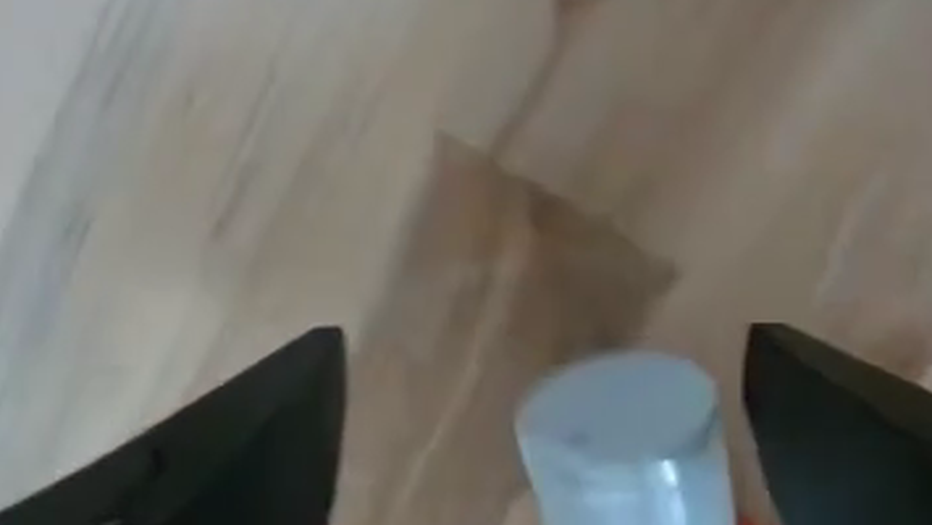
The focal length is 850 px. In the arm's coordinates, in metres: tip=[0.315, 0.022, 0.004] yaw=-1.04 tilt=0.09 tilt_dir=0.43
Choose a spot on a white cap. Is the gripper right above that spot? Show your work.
White cap: at (634, 507)
Going straight down, the gripper lands at: (549, 319)
Error right in the picture ~ 0.009 m
Error up in the picture ~ -0.014 m
Picture right, in the arm's axes = (cos(yaw), sin(yaw)) = (cos(-1.04), sin(-1.04)) = (0.506, -0.862)
Picture up, in the arm's axes = (-sin(yaw), cos(yaw)) = (0.862, 0.506)
Move = error right * picture right + error up * picture up = 0.009 * (0.506, -0.862) + (-0.014) * (0.862, 0.506) = (-0.008, -0.015) m
Goal = tip + move = (0.315, 0.022) + (-0.008, -0.015) = (0.307, 0.007) m
Distance to move = sqrt((-0.008)**2 + (-0.015)**2) = 0.017 m
Lined up (within 0.02 m)? 0.017 < 0.02, so yes
